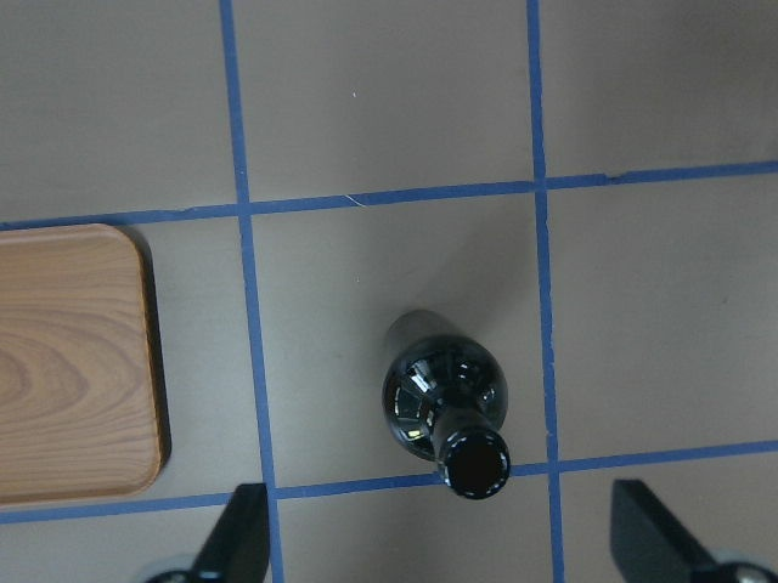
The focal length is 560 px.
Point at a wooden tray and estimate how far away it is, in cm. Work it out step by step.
Location: (79, 407)
Edge pixels: (82, 226), (82, 496)
Apparent size = 496 − 226 = 270 px
True size ≈ 22.5 cm
Depth = focal length × true size ÷ apparent size = 560 × 22.5 ÷ 270 = 46.7 cm
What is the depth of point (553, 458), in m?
0.481
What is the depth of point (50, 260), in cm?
45.6
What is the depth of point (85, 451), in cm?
46.8
